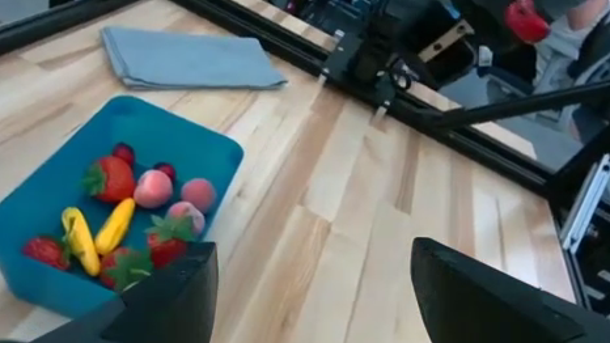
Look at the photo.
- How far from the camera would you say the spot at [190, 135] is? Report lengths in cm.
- About 38.6 cm.
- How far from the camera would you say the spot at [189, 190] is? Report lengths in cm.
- About 38.1 cm.
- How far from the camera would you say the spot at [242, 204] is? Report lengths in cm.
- About 42.8 cm.
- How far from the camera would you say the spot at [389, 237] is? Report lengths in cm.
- About 48.5 cm.
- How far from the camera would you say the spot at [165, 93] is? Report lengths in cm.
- About 50.7 cm.
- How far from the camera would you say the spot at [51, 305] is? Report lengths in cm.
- About 27.2 cm.
